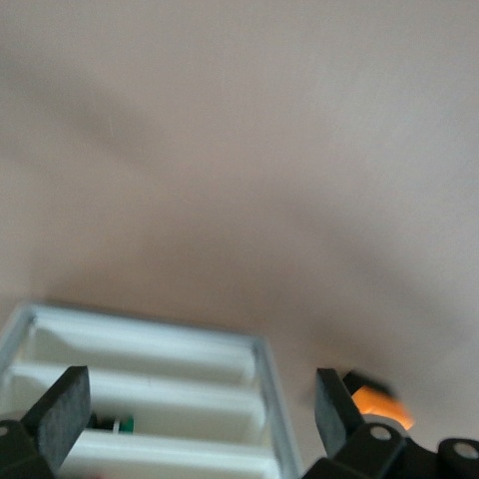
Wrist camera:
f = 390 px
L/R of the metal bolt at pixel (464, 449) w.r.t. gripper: right
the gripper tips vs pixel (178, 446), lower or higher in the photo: higher
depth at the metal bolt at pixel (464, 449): 9.6 centimetres
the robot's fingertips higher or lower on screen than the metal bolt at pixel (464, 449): higher
